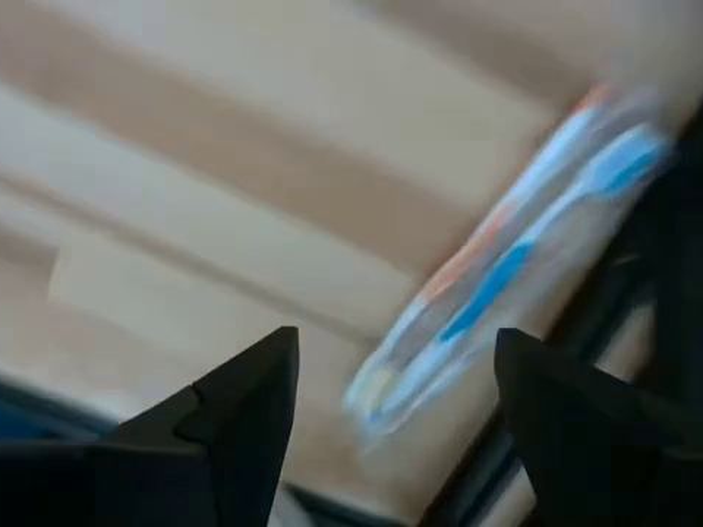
* **the point at column 252, row 447 camera range:** 0.074 meters
* **distance from camera to the point at column 539, row 416:** 0.085 meters
* **depth of the point at column 142, row 270:** 0.223 meters
* **shallower of the point at column 25, row 163 and the point at column 687, row 287:** the point at column 687, row 287
* **the point at column 410, row 384 camera depth:** 0.234 meters
